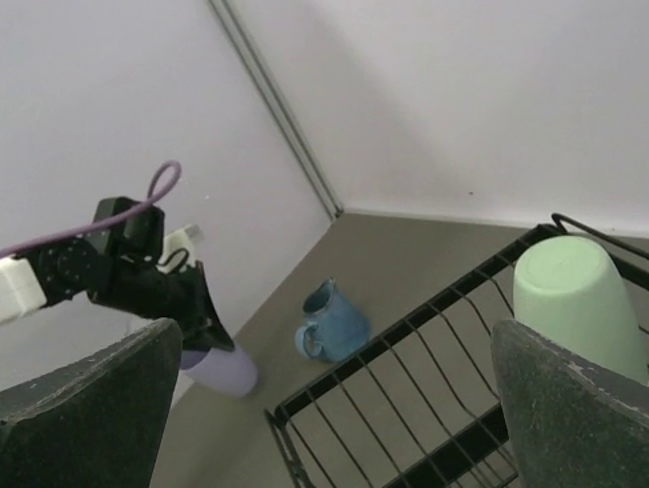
What distance is the point at (x=576, y=215) from the camera at? No need to be exact. Don't use digits. -> thirty inches
In this picture, how far from the camera is the point at (x=329, y=40)? No need to be exact. Don't use digits. -> thirty-three inches
So how far away from us is the point at (x=156, y=222) in this picture? No need to be exact. Don't use digits. -> twenty-four inches
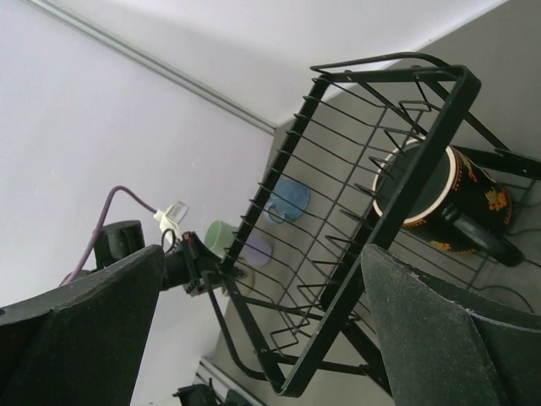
What distance is the point at (x=286, y=348) from the camera at? No need to be exact. Don't use digits. -> twenty-five inches
In this picture, how far from the camera is the point at (x=73, y=52)? No need to be exact. Don't use digits. -> thirty-two inches
So how far away from us is the point at (x=471, y=133) in this picture? No need to be exact. Don't use digits. -> eighteen inches
